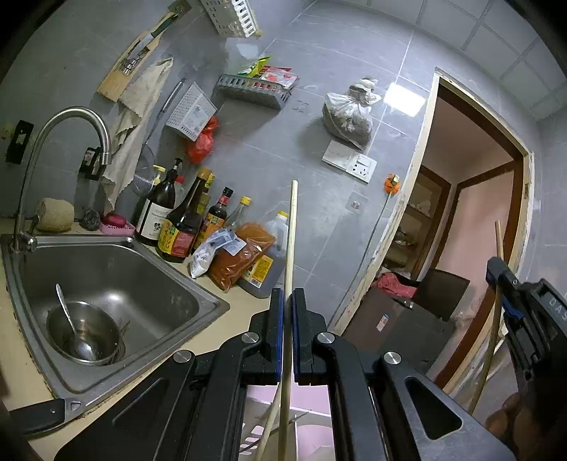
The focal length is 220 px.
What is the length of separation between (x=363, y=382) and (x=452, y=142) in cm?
232.4

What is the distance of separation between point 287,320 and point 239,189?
26.23 inches

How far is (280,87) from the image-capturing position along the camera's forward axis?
0.586m

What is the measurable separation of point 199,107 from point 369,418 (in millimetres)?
734

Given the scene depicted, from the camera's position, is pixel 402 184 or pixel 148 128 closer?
pixel 148 128

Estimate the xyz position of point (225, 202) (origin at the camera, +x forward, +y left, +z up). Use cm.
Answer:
(67.6, 19.2, 11.8)

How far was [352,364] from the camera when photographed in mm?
60

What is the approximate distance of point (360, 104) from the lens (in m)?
0.595

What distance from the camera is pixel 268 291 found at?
25.10 inches

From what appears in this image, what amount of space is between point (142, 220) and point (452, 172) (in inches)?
99.62

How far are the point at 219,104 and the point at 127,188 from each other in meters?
0.480

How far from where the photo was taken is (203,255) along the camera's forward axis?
0.540 m

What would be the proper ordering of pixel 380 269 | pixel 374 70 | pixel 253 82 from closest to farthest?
pixel 253 82 < pixel 374 70 < pixel 380 269

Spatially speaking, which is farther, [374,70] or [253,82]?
[374,70]

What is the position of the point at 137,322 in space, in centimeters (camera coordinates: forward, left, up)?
(41.8, 36.3, -20.5)

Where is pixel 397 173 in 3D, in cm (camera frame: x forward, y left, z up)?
(65.3, -38.6, 22.6)

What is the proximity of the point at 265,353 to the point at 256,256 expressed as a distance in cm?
52.0

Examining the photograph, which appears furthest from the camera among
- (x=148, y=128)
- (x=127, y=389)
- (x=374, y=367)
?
(x=148, y=128)

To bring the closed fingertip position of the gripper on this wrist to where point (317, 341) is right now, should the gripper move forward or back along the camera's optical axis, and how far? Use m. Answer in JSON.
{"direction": "back", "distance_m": 0.059}

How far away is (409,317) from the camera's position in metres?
0.979

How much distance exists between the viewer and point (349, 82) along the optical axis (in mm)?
665

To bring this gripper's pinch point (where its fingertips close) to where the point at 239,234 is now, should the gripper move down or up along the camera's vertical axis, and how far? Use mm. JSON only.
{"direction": "up", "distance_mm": 50}

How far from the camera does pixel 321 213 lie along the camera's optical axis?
0.685 m

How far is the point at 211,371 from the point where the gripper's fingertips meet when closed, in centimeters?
7.6

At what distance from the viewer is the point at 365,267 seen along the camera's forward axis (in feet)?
2.208

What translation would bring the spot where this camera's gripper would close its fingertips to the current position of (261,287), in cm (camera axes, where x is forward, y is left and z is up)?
(47.6, 6.6, -10.1)
